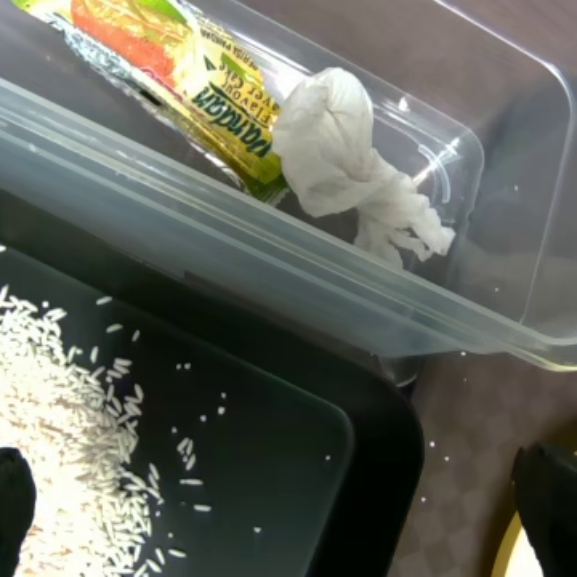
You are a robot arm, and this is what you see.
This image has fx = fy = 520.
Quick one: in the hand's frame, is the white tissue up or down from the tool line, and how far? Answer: up 0.025 m
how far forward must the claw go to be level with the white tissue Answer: 0.121 m
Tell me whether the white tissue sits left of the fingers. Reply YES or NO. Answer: NO
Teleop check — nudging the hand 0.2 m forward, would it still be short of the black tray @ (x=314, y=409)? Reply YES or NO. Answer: NO
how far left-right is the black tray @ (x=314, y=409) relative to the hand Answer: right 0.020 m
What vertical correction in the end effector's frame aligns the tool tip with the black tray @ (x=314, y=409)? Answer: down 0.070 m
